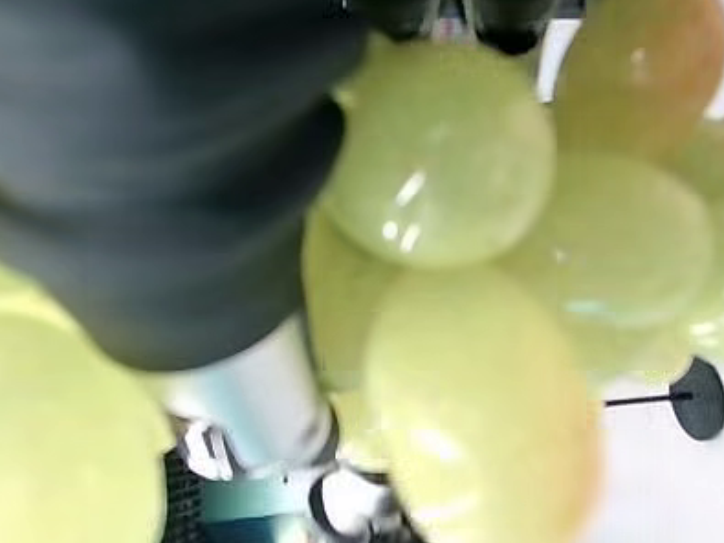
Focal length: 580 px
> What's the distance from my viewpoint to the point at (583,428), in cm? No need to be exact.
around 7 centimetres
> How far away from the viewer does the point at (250,380) sit, in cm? No need to be exact.
around 7 centimetres
> Please report the distance between the lens and the point at (427,232). [cm] No need to be exact.
around 7 centimetres
> Camera-to-point at (301,439) range, in cm? No need to be exact.
around 9 centimetres
> Give the depth of the point at (669,353) relative to the camera. [cm] No need to be exact.
around 9 centimetres
> I need the actual distance from the point at (301,439) to the point at (264,417), not the on-screen one. [cm] No need to be exact.
around 1 centimetre
> how far away is the point at (455,243) from the camera in this shot
[cm] No need to be exact.
around 7 centimetres
